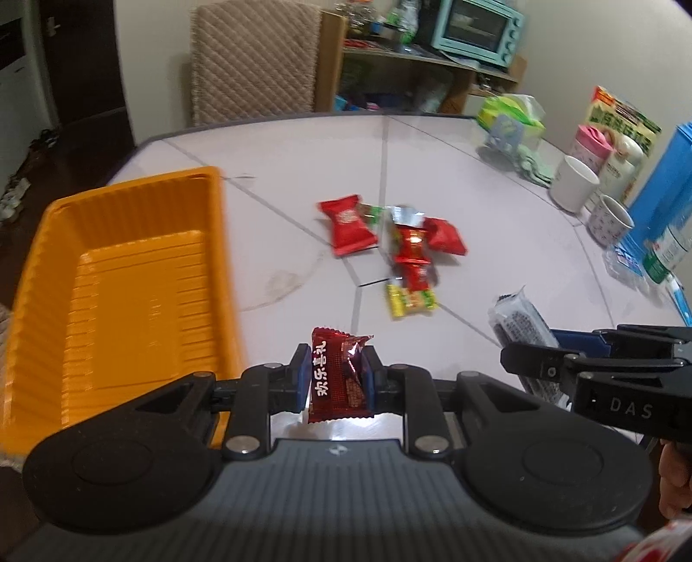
| the dark red candy packet at 340,376 range from camera | 0.153 m |
| measured depth of the quilted chair at 255,65 | 0.913 m |
| distance from camera to the pink container at 591,145 | 0.470 m |
| sensor-to-empty orange tray at 121,303 distance | 0.273 m |
| measured depth of the patterned cup at 610,218 | 0.411 m |
| camera range to the point at 203,49 | 0.797 m |
| the point at 460,394 depth | 0.087 m |
| the point at 334,294 z-depth | 0.318 m |
